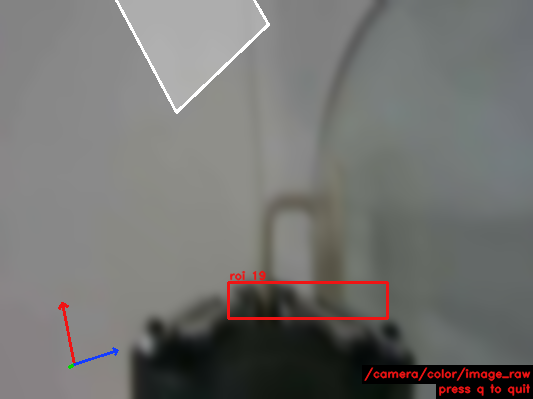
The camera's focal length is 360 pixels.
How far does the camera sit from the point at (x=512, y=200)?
approximately 16.1cm

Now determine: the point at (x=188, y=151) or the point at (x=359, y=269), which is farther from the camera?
the point at (x=188, y=151)

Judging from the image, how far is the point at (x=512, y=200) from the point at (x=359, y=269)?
approximately 15.0cm

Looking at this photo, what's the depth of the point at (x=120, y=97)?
approximately 52.2cm

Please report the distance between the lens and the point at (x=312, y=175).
approximately 37.1cm

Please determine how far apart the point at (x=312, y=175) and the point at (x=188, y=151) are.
approximately 24.6cm

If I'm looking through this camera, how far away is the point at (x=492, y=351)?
approximately 17.7cm

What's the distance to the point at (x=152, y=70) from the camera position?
approximately 53.2cm

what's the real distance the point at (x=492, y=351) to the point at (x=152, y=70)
approximately 52.8cm

